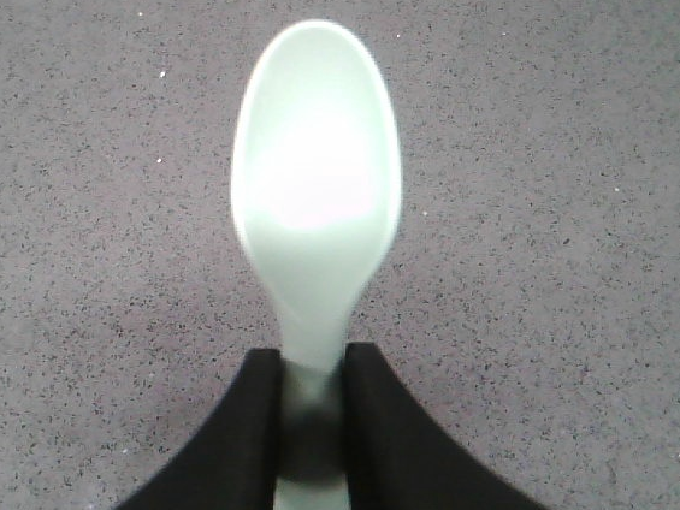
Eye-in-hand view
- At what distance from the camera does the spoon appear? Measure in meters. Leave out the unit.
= 0.110
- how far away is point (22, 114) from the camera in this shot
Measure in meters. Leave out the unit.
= 0.436
